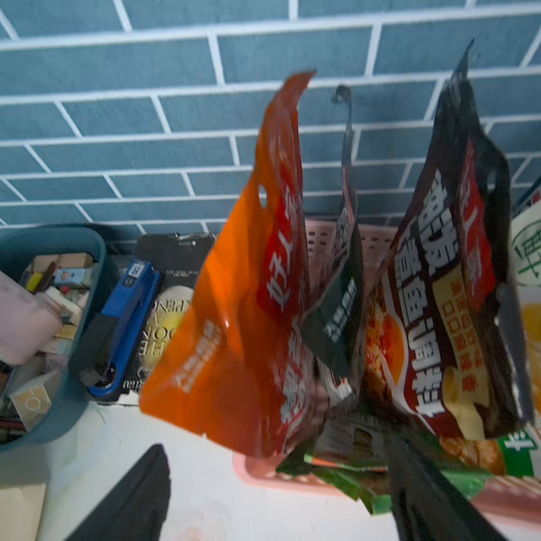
lateral move to align with the green packets at 345,478	5.1 centimeters right.
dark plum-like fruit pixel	Not in this picture.
the black packet at 452,291 lateral offset from jaws	12.2 centimeters right.
blue stapler (x, y)	125,323
fingers-to-orange packet at 232,350 vertical offset, gripper frame	0.9 centimeters up.
